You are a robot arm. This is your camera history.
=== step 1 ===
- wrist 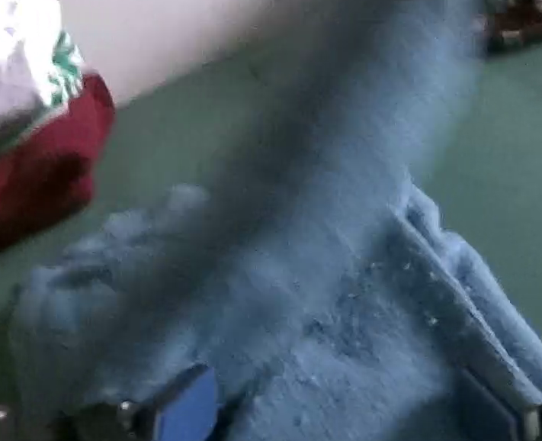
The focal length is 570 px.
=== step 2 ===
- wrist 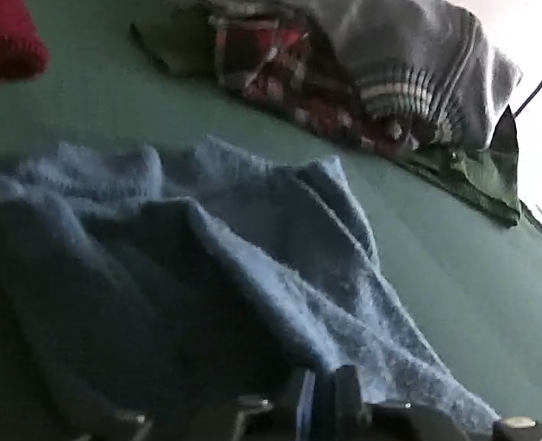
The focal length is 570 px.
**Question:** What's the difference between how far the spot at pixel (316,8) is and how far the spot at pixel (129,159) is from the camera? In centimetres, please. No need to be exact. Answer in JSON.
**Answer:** {"result_cm": 17}

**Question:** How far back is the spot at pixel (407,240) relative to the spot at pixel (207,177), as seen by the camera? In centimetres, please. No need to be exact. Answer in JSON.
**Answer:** {"result_cm": 8}

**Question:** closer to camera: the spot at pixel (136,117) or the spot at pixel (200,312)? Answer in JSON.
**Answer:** {"result": "spot at pixel (200,312)"}

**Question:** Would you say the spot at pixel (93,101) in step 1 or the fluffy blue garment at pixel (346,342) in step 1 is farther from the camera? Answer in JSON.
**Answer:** {"result": "spot at pixel (93,101) in step 1"}

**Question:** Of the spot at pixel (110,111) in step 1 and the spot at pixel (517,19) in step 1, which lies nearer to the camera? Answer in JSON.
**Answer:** {"result": "spot at pixel (517,19) in step 1"}

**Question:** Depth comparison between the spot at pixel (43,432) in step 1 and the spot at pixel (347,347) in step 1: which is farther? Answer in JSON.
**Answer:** {"result": "spot at pixel (347,347) in step 1"}

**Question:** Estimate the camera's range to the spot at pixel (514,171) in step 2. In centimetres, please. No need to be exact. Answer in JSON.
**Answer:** {"result_cm": 55}

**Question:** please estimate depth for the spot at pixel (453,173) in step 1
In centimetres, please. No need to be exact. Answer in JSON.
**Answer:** {"result_cm": 25}

